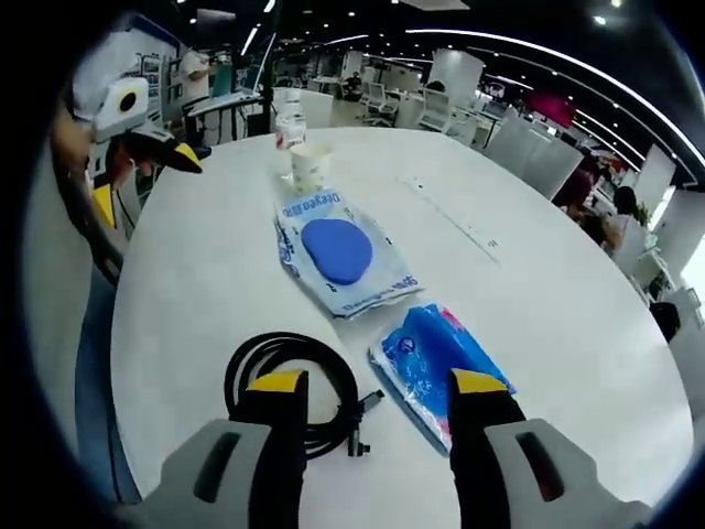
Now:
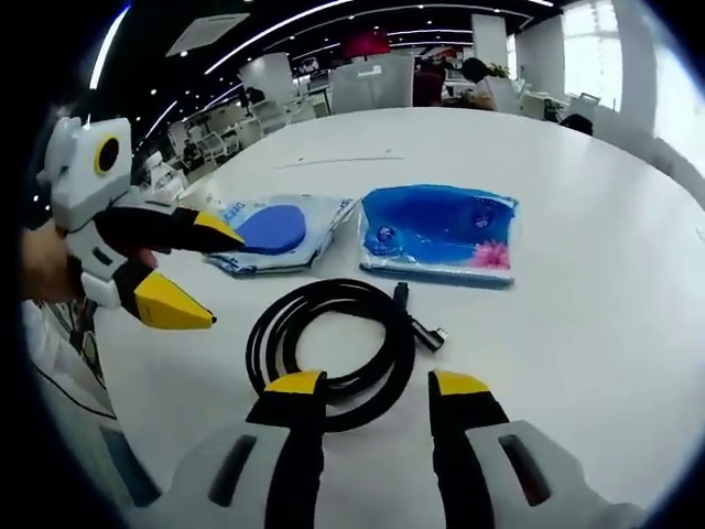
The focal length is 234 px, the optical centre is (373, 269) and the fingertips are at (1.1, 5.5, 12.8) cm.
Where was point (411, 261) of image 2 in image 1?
[404, 386]
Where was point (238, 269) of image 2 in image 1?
[288, 262]
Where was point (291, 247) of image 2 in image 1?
[336, 283]
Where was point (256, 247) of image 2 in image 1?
[313, 254]
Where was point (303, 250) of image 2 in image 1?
[342, 298]
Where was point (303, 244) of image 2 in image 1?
[347, 290]
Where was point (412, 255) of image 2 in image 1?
[409, 382]
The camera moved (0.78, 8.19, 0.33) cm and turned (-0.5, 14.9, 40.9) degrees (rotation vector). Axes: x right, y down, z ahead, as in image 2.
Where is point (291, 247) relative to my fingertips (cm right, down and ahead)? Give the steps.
Same point in image 1: (336, 283)
Lens distortion: small
With the camera's turn undone = (336, 283) rotated by (0.5, -14.9, -40.9) degrees = (294, 326)
Shift in y = 326 - 247 = 79 px
Pixels from centre = 326 - 269 = 57 px
Depth = (focal length * move down - pixels from centre * move ahead) / shift = (234 * 8.19 - 57 * 0.33) / 79 = (1916.46 - 18.81) / 79 = 1897.65 / 79 = 24.0 cm
Right of the camera ~ -8.8 cm
Down from the camera ~ -2.4 cm
Offset = (right, down, depth) - fingertips = (-8.8, -2.4, 24.0) - (1.1, 5.5, 12.8) = (-9.9, -7.9, 11.2) cm
Would closing now pinch that exact spot? no
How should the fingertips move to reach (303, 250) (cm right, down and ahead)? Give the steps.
Same point in image 1: (342, 298)
Lens distortion: small
With the camera's turn undone = (342, 298) rotated by (0.5, -14.9, -40.9) degrees = (310, 333)
Shift in y = 333 - 250 = 83 px
Pixels from centre = 333 - 269 = 64 px
Depth = (focal length * move down - pixels from centre * move ahead) / shift = (234 * 8.19 - 64 * 0.33) / 83 = (1916.46 - 21.12) / 83 = 1895.34 / 83 = 22.8 cm
Right of the camera ~ -7.1 cm
Down from the camera ~ -1.9 cm
Offset = (right, down, depth) - fingertips = (-7.1, -1.9, 22.8) - (1.1, 5.5, 12.8) = (-8.2, -7.4, 10.0) cm
Would closing now pinch that exact spot? no
